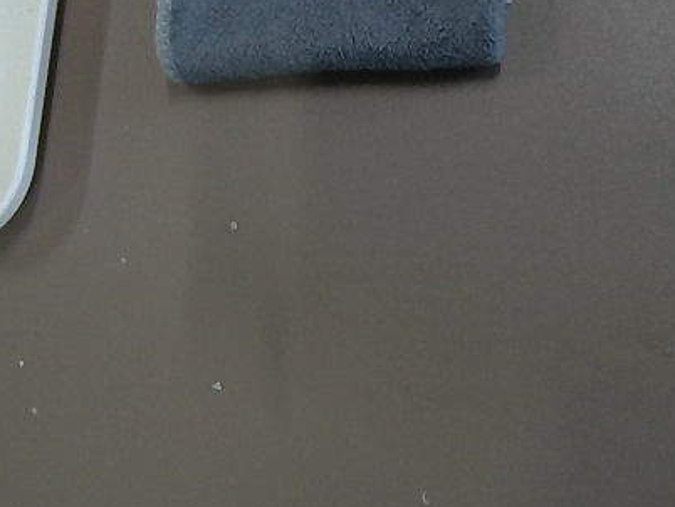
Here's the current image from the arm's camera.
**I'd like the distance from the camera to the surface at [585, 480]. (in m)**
About 0.231 m.

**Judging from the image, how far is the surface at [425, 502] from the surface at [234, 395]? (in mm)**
About 74 mm.

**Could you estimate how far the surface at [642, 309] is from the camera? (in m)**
About 0.232 m.

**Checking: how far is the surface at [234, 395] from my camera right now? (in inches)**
About 10.6 in.

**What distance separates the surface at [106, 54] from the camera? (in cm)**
About 30.6 cm.

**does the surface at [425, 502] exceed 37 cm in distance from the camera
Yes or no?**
No.

